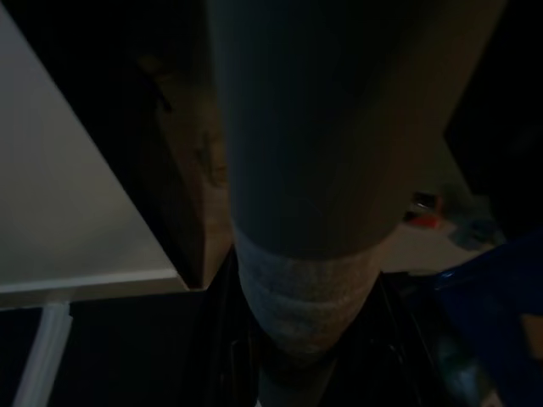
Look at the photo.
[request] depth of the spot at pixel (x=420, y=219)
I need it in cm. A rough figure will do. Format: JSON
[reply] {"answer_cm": 88}
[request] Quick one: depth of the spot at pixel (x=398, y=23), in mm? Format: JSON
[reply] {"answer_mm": 39}
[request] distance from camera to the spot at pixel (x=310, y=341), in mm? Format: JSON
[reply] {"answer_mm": 68}
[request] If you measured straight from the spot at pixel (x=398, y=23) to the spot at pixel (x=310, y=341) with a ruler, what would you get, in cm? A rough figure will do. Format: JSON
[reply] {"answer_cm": 6}
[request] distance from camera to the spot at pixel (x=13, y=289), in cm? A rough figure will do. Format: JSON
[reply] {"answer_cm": 82}
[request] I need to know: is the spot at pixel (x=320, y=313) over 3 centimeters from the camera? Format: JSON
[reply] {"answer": true}
